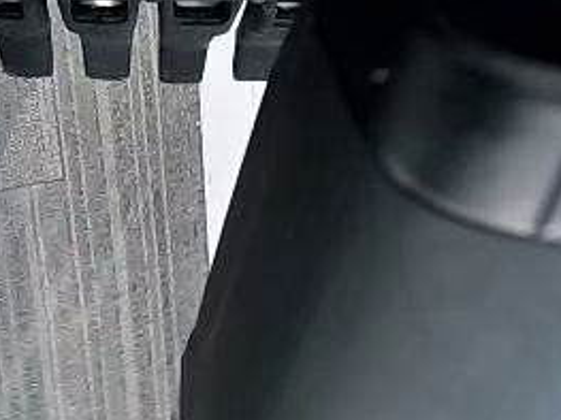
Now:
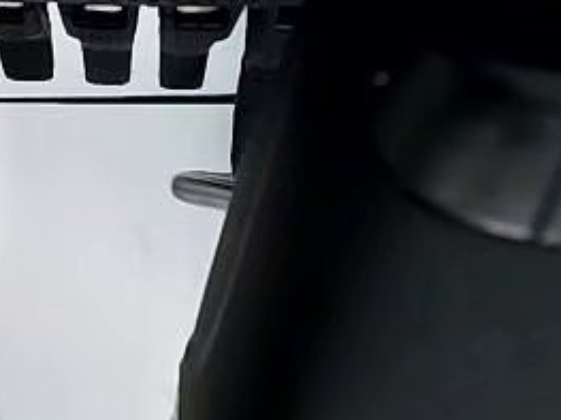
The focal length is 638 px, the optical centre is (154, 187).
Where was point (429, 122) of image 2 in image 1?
on the gripper
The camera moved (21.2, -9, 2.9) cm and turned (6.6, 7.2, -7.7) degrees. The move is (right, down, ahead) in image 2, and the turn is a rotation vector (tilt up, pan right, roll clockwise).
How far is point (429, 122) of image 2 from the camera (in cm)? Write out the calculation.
Same point in image 1: it moves with the camera, so can't triangulate
Estimated depth ≈ 3.8 cm
